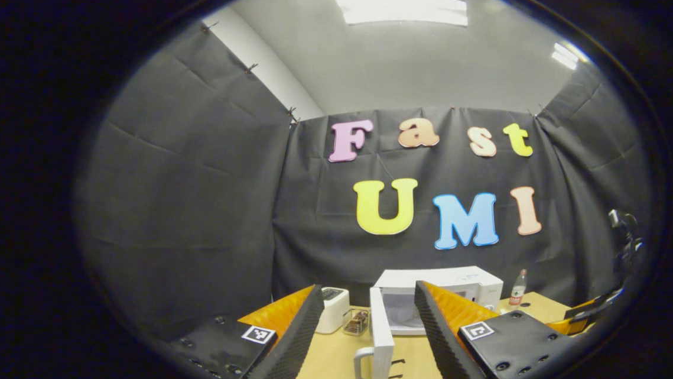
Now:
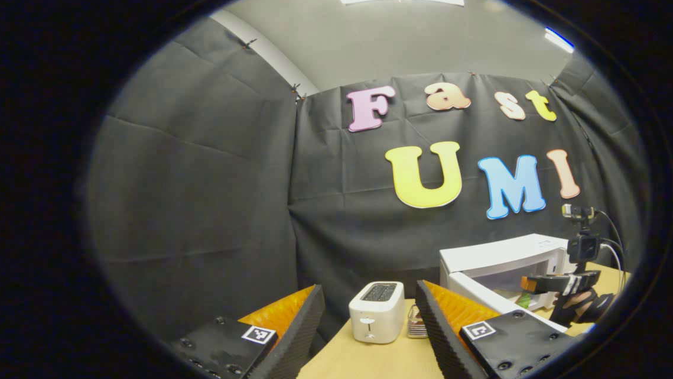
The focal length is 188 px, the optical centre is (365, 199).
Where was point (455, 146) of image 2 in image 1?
[414, 183]
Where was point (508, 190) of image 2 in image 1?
[459, 225]
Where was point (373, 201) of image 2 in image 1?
[339, 224]
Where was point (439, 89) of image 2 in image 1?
[413, 125]
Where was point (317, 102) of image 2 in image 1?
[307, 129]
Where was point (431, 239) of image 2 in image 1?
[382, 260]
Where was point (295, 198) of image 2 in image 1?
[278, 213]
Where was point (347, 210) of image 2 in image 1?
[316, 229]
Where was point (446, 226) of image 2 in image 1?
[397, 251]
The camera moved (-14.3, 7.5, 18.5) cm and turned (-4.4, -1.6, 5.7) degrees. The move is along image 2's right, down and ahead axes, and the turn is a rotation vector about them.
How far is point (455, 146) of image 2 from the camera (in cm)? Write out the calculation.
In image 1: (414, 183)
Lens distortion: too large to triangulate
Depth by eye ≈ 78.5 cm
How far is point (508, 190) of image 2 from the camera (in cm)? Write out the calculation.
In image 1: (459, 225)
Lens distortion: too large to triangulate
Depth by eye ≈ 69.3 cm
